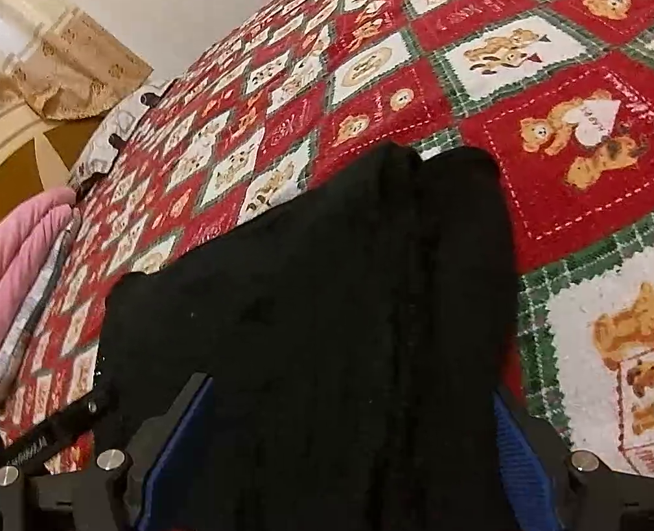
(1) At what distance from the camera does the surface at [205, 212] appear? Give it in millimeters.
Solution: 364 millimeters
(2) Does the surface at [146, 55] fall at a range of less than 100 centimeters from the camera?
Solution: No
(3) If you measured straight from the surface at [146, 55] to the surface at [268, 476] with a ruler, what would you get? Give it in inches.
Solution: 91.8 inches
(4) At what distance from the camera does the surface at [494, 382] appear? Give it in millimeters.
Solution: 100 millimeters
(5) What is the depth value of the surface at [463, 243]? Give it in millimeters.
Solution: 129 millimeters
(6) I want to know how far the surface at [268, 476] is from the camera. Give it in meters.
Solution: 0.129 meters
